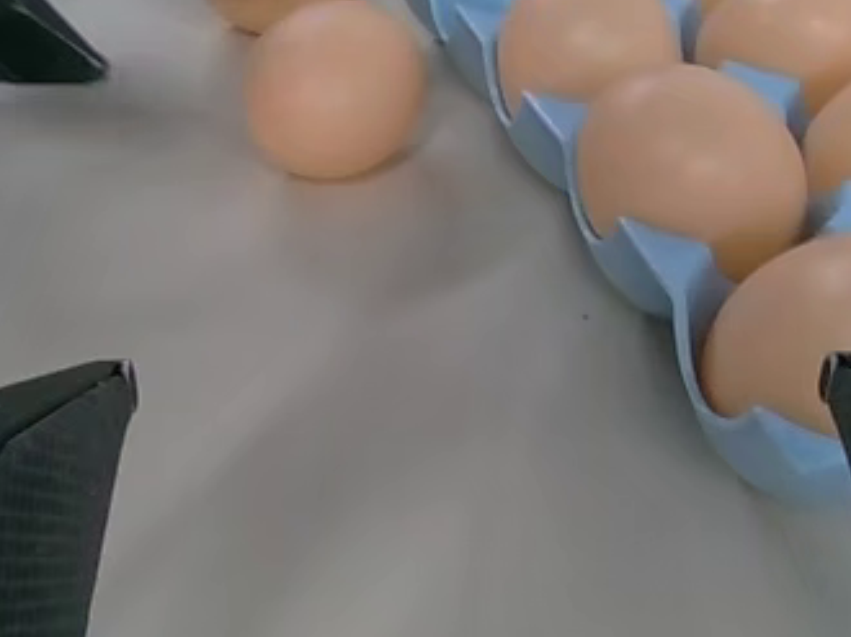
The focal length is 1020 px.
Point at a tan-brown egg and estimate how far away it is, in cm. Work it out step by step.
Location: (682, 153)
Endpoints: (584, 127), (806, 203)
Span in the image = √((806 - 584)² + (203 - 127)²) = 235 px
Real span ≈ 4.6 cm
Distance from the camera = focal length × real span / span in the image = 1020 × 4.6 / 235 = 20.0 cm
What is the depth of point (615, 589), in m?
0.166
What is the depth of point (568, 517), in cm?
17.8
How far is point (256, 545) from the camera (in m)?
0.167
